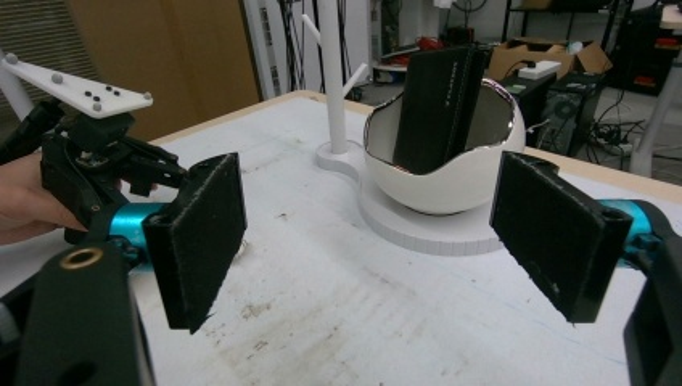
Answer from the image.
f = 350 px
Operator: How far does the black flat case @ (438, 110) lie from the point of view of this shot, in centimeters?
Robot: About 27.6 cm.
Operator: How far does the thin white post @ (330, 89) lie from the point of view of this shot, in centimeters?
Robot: About 38.6 cm.
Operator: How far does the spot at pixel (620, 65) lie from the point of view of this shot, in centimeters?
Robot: About 209.2 cm.
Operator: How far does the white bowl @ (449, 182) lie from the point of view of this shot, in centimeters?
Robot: About 25.7 cm.
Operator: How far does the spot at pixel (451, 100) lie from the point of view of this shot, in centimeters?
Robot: About 26.1 cm.
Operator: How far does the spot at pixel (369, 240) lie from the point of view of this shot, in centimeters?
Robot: About 30.7 cm.
